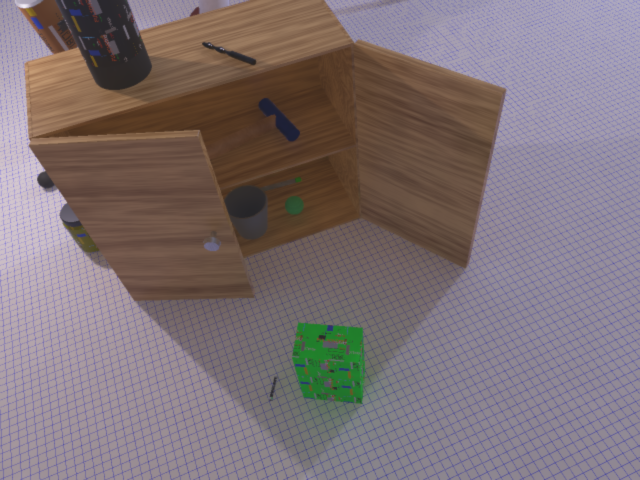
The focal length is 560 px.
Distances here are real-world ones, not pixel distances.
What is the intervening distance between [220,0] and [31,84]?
55.5 cm

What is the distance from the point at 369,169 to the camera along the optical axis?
3.427 ft

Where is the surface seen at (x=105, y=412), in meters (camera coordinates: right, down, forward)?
(-0.371, 0.298, 0.975)

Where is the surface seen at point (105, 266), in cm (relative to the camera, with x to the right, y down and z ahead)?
(-44.3, 5.5, 116.6)

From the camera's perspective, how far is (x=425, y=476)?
0.867 m

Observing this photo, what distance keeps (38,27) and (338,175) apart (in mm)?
656

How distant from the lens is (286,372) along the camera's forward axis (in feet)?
3.249

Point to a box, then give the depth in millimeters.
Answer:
(330, 362), 827 millimeters

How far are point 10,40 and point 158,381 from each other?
1297mm

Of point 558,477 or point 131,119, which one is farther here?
point 131,119

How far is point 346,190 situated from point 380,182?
0.568 feet

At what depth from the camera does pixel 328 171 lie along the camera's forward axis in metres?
1.265

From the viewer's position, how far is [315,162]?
128.4 centimetres

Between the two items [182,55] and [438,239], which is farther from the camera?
[438,239]

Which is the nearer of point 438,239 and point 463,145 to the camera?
point 463,145

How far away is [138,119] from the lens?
1.040 m

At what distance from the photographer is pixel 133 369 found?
102.0 centimetres

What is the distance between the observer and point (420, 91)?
0.834 metres
